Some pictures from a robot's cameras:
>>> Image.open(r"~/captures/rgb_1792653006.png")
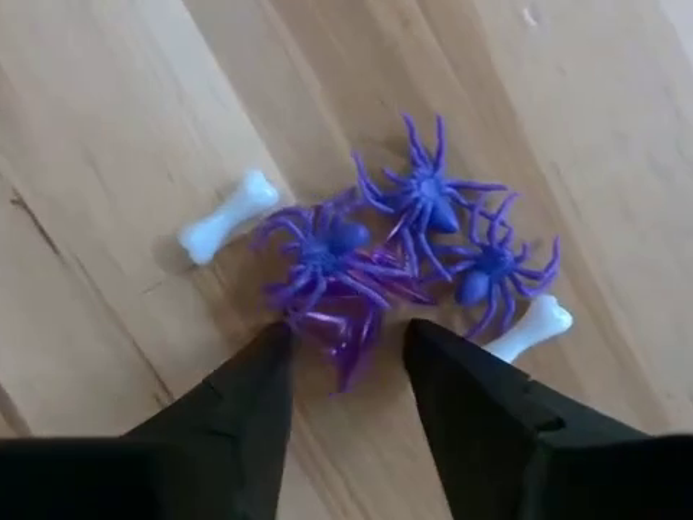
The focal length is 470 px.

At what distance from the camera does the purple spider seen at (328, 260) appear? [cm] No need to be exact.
About 10 centimeters.
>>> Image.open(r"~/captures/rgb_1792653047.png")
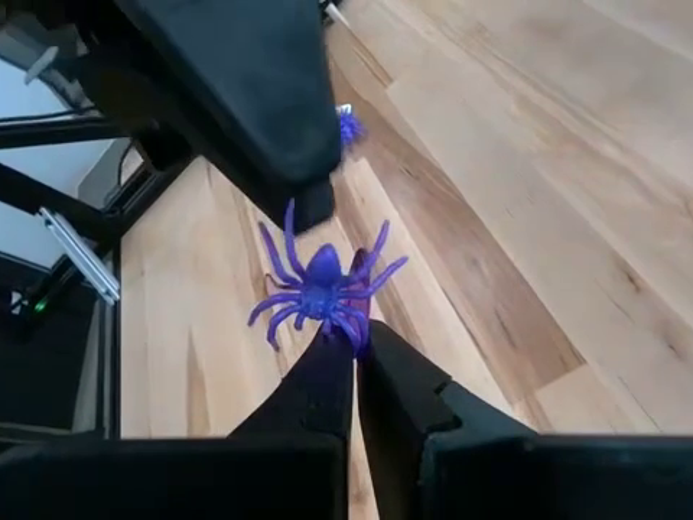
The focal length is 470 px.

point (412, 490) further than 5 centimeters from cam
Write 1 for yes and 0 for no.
1
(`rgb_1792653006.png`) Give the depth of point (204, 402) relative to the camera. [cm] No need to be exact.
About 7 centimeters.
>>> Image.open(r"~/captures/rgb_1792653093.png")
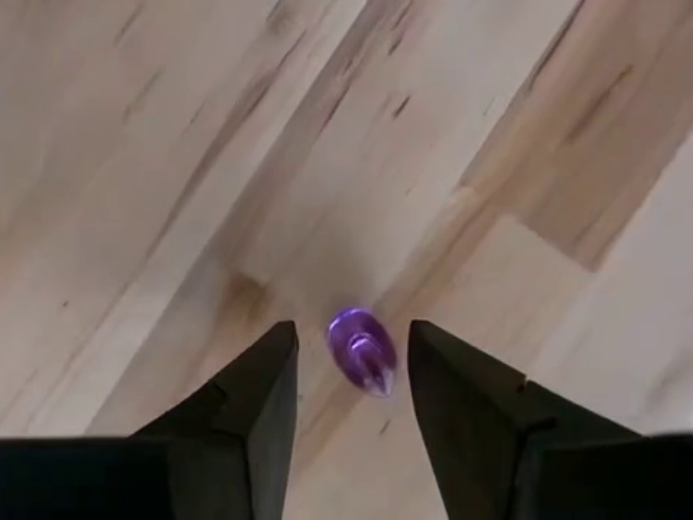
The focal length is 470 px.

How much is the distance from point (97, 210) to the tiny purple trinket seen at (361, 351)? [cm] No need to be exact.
About 8 centimeters.
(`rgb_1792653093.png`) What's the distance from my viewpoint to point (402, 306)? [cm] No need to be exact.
About 12 centimeters.
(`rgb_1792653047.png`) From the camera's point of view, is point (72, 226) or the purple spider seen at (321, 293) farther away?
Point (72, 226).
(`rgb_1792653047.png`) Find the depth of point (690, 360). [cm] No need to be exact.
About 21 centimeters.
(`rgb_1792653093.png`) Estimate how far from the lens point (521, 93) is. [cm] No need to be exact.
About 12 centimeters.
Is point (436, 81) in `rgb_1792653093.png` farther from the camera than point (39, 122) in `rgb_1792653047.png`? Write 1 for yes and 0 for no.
0
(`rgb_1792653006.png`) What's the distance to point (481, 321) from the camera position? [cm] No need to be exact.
About 11 centimeters.
